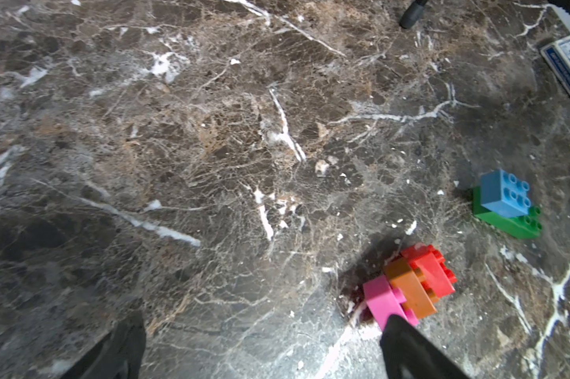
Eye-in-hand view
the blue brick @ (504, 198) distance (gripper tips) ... 11 inches.
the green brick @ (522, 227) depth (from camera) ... 11 inches.
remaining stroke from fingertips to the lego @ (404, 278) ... 3 inches.
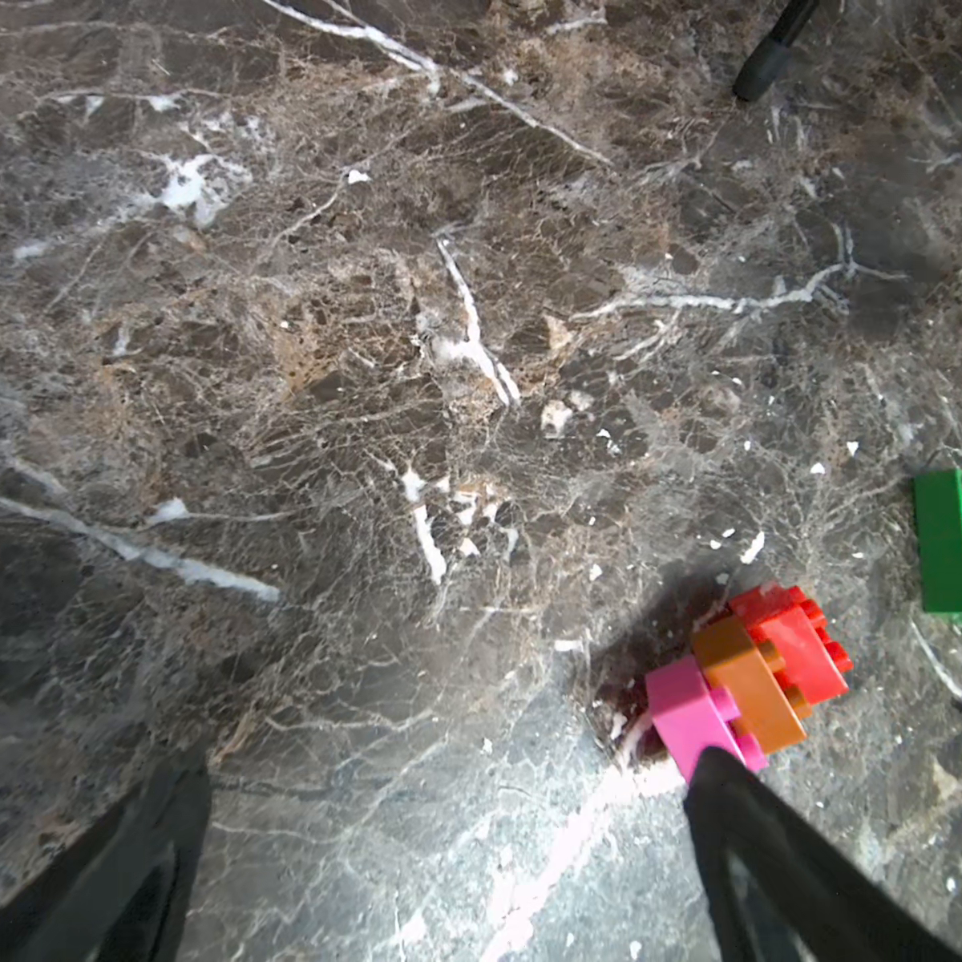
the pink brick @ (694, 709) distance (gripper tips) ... 4 inches.
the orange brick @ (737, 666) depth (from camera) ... 7 inches.
